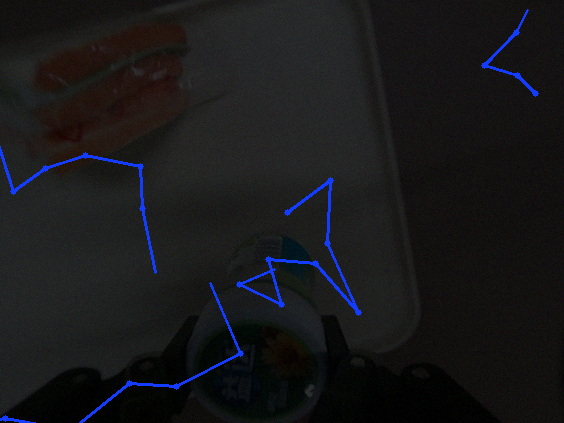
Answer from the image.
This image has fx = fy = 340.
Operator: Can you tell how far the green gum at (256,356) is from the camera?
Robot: 4.8 in
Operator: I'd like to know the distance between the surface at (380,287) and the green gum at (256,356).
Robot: 6.2 in
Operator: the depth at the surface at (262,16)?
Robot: 8.3 in
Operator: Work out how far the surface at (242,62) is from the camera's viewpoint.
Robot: 8.5 in
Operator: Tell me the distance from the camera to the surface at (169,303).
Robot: 10.1 in
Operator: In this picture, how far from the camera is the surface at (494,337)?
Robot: 10.8 in
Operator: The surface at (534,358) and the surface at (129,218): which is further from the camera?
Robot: the surface at (534,358)
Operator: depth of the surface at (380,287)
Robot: 10.1 in
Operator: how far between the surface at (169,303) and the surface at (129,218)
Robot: 2.8 in
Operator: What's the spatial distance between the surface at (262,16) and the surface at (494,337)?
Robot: 11.7 in
